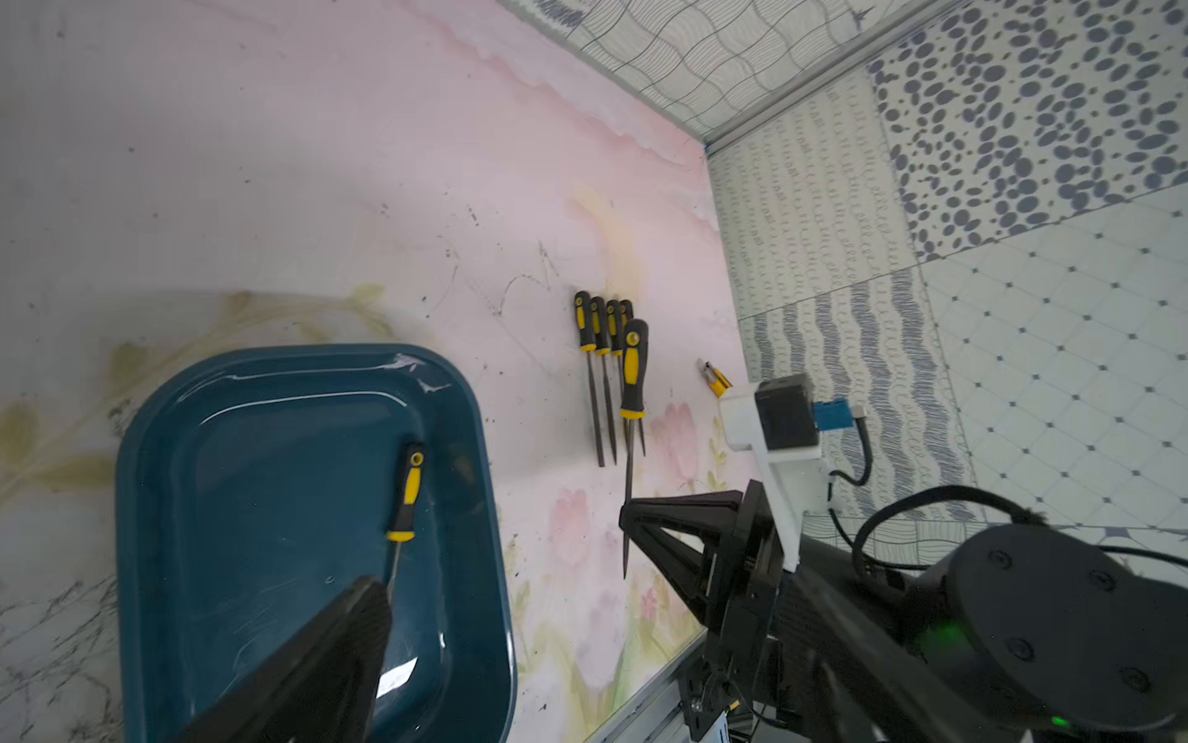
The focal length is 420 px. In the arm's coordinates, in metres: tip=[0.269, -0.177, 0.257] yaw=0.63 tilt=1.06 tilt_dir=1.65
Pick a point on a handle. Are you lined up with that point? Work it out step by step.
Handle: pixel (414, 455)
Going straight down, the gripper lands at: (324, 558)
Error right in the picture ≈ 0.041 m
Error up in the picture ≈ 0.062 m
Picture right, in the arm's axes = (cos(yaw), sin(yaw)) = (cos(0.63), sin(0.63)) = (0.808, 0.589)
Picture up, in the arm's axes = (-sin(yaw), cos(yaw)) = (-0.589, 0.808)
Move = error right * picture right + error up * picture up = 0.041 * (0.808, 0.589) + 0.062 * (-0.589, 0.808) = (-0.003, 0.074) m
Goal = tip + move = (0.269, -0.177) + (-0.003, 0.074) = (0.266, -0.103) m
Length of the move = sqrt((-0.003)^2 + 0.074^2) = 0.074 m
Lined up (within 0.02 m)? 0.074 >= 0.02, so no
